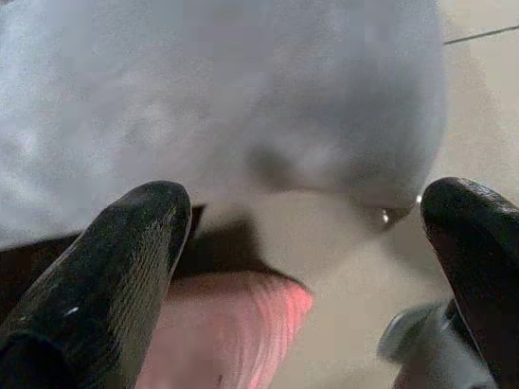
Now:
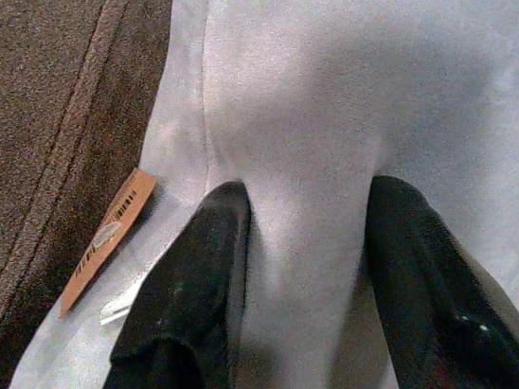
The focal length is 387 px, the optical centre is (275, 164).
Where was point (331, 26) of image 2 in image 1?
out of view
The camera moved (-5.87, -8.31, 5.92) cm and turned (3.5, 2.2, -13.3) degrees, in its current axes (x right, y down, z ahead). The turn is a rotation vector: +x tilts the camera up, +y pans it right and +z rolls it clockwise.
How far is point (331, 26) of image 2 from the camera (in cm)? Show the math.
In image 1: out of view, so can't triangulate
Depth ≈ 8.8 cm
